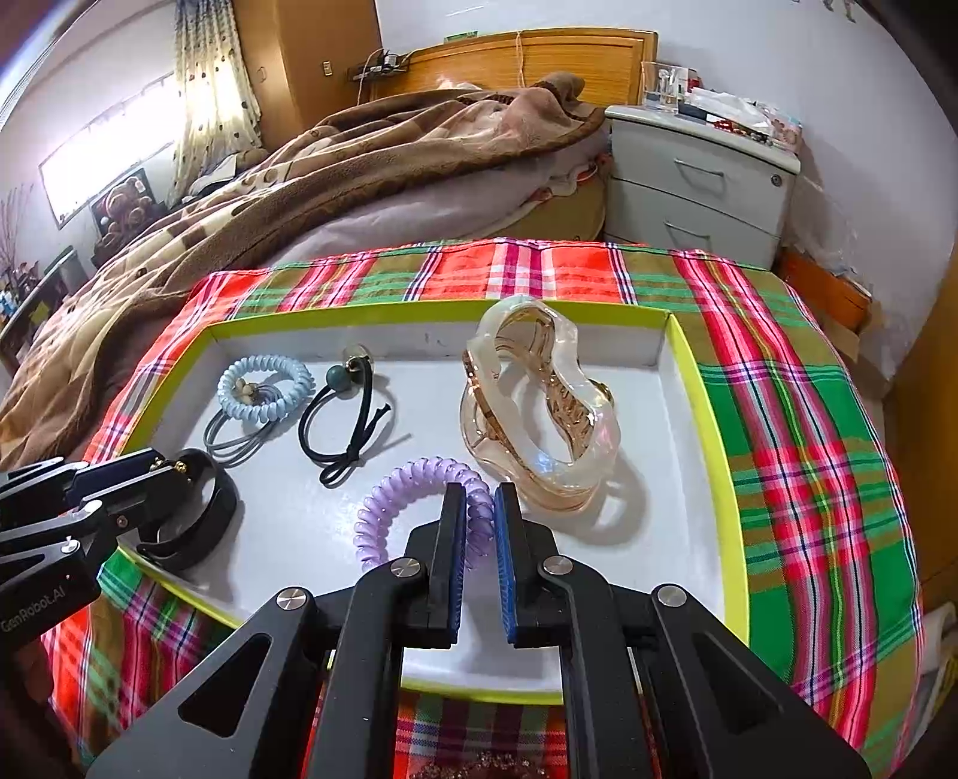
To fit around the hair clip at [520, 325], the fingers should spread 6.3 cm.
